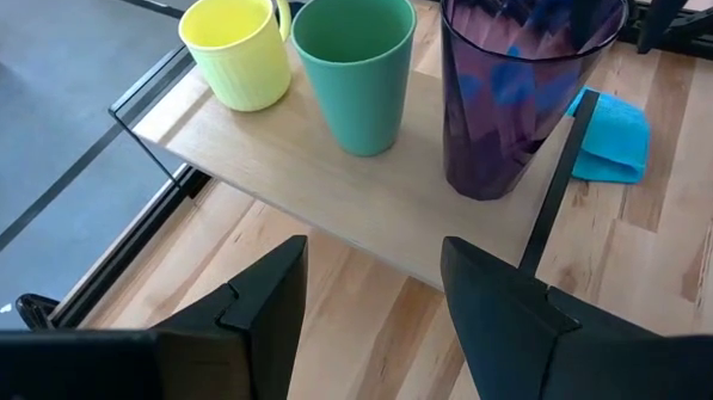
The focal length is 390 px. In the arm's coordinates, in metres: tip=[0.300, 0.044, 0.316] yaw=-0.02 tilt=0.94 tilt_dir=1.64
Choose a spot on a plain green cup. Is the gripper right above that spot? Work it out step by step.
Plain green cup: at (356, 72)
Where the gripper would land: (402, 389)
Gap right in the image ~ -0.012 m
Gap up in the image ~ 0.155 m
Image right, in the arm's axes = (cos(yaw), sin(yaw)) = (cos(-0.02), sin(-0.02)) = (1.000, -0.020)
Image up, in the arm's axes = (-sin(yaw), cos(yaw)) = (0.020, 1.000)
Move = gap right * image right + gap up * image up = -0.012 * (1.000, -0.020) + 0.155 * (0.020, 1.000) = (-0.009, 0.155) m
New position = tip + move = (0.300, 0.044) + (-0.009, 0.155) = (0.291, 0.199) m
Length of the move = sqrt((-0.009)**2 + 0.155**2) = 0.155 m
Lined up (within 0.02 m)? 0.155 >= 0.02, so no
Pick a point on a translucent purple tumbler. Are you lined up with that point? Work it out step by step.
Translucent purple tumbler: at (517, 90)
Where the gripper would land: (402, 389)
Gap right in the image ~ 0.074 m
Gap up in the image ~ 0.108 m
Image right, in the arm's axes = (cos(yaw), sin(yaw)) = (cos(-0.02), sin(-0.02)) = (1.000, -0.020)
Image up, in the arm's axes = (-sin(yaw), cos(yaw)) = (0.020, 1.000)
Move = gap right * image right + gap up * image up = 0.074 * (1.000, -0.020) + 0.108 * (0.020, 1.000) = (0.076, 0.107) m
New position = tip + move = (0.300, 0.044) + (0.076, 0.107) = (0.376, 0.151) m
Length of the move = sqrt(0.076**2 + 0.107**2) = 0.131 m
Lined up (within 0.02 m)? 0.131 >= 0.02, so no
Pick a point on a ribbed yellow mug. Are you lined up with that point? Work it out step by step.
Ribbed yellow mug: at (239, 48)
Where the gripper would land: (402, 389)
Gap right in the image ~ -0.114 m
Gap up in the image ~ 0.236 m
Image right, in the arm's axes = (cos(yaw), sin(yaw)) = (cos(-0.02), sin(-0.02)) = (1.000, -0.020)
Image up, in the arm's axes = (-sin(yaw), cos(yaw)) = (0.020, 1.000)
Move = gap right * image right + gap up * image up = -0.114 * (1.000, -0.020) + 0.236 * (0.020, 1.000) = (-0.109, 0.238) m
New position = tip + move = (0.300, 0.044) + (-0.109, 0.238) = (0.191, 0.282) m
Length of the move = sqrt((-0.109)**2 + 0.238**2) = 0.262 m
Lined up (within 0.02 m)? 0.262 >= 0.02, so no
